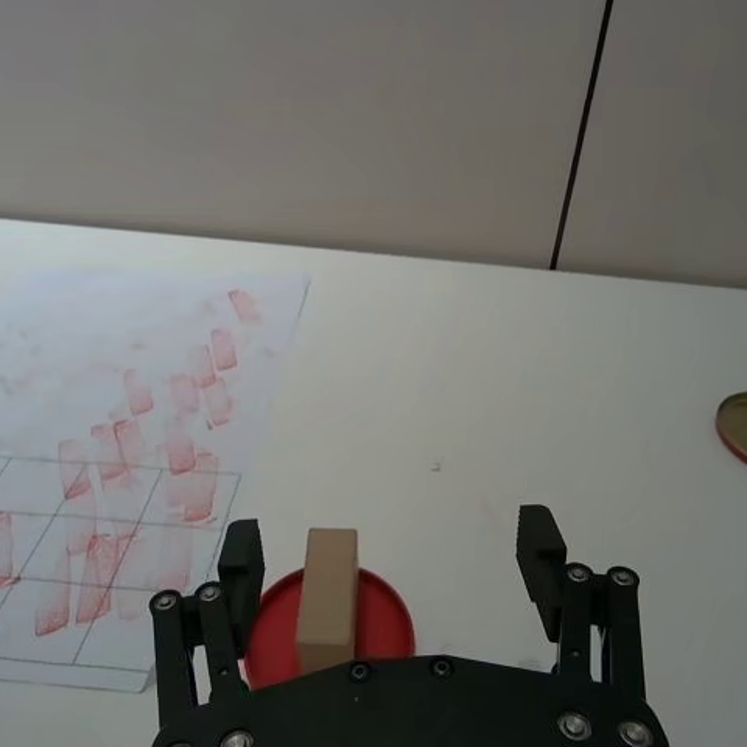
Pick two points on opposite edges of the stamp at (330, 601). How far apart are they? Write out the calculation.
Physical span ≈ 1.8 cm
Edges: (300, 600), (355, 602)
Apparent span = sqrt((355 - 300)^2 + (602 - 600)^2) = 55 px
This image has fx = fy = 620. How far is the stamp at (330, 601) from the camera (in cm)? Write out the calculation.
Depth = focal length * physical span / apparent span = 620 * 1.8 / 55 = 20.3 cm
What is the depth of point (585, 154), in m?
0.412
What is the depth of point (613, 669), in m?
0.129
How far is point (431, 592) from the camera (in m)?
0.257
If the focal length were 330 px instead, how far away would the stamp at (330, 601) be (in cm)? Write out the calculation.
Depth = focal length * physical span / apparent span = 330 * 1.8 / 55 = 10.8 cm
